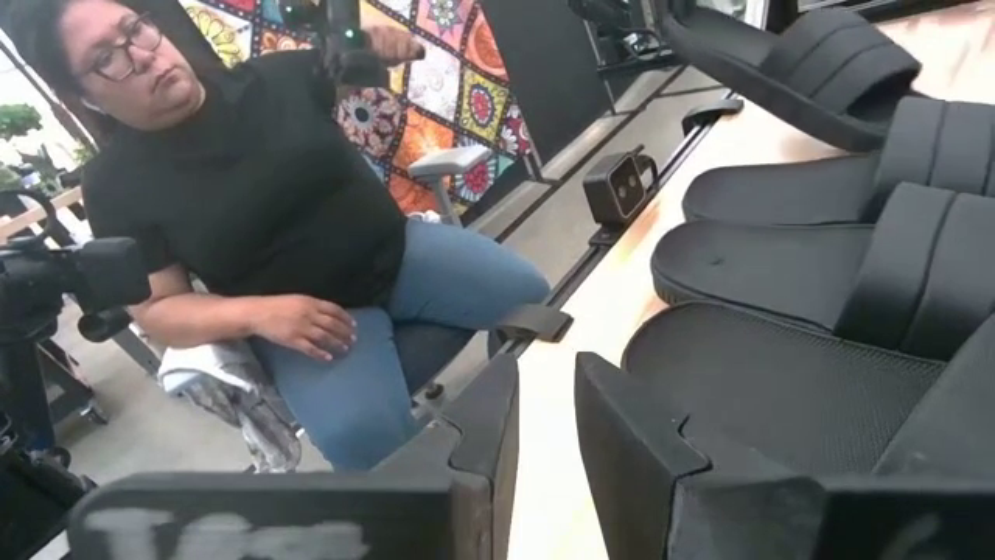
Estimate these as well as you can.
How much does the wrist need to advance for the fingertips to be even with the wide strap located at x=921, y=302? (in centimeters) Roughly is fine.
10 cm

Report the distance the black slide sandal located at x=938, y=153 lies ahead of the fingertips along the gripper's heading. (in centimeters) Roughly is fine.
19 cm

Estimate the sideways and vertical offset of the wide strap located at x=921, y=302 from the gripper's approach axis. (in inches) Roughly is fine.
7 in right, 1 in down

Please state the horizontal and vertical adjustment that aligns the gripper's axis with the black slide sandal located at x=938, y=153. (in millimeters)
236 mm right, 25 mm up

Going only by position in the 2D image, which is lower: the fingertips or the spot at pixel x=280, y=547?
the spot at pixel x=280, y=547

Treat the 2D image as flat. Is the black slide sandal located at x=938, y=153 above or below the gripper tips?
above

